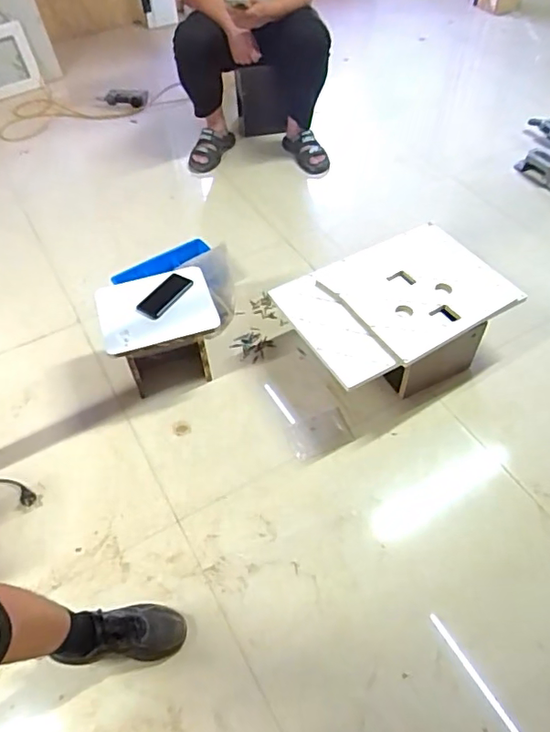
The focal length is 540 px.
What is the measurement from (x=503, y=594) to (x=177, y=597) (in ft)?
2.476

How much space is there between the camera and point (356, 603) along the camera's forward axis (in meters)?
1.215

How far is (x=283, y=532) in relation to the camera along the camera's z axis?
1.325 meters

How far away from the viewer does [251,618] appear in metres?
1.212

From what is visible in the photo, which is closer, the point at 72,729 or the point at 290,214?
the point at 72,729

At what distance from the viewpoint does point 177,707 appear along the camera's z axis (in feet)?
3.673

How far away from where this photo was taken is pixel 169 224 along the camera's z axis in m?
2.145

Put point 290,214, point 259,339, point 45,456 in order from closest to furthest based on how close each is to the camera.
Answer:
point 45,456 → point 259,339 → point 290,214

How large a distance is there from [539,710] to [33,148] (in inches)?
110.52

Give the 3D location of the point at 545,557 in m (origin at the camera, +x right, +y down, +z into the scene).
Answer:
(0.642, 0.453, 1.269)

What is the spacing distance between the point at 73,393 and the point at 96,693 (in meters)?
0.817

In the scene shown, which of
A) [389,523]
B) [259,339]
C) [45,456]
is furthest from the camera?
[259,339]

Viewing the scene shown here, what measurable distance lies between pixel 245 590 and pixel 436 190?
1796mm

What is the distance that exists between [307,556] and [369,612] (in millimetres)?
186

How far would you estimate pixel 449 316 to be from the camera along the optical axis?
1.459m

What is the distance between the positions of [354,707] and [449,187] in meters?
1.956

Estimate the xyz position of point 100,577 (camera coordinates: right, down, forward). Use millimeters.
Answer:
(-415, 505, 1278)

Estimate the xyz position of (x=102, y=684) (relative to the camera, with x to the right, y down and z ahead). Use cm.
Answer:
(-36.6, 67.9, 113.9)

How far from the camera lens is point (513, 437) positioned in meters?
1.469

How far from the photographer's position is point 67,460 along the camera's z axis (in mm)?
1476

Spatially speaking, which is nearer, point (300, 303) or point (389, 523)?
point (389, 523)

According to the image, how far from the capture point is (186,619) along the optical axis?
121.2 cm

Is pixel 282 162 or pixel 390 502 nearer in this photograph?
pixel 390 502
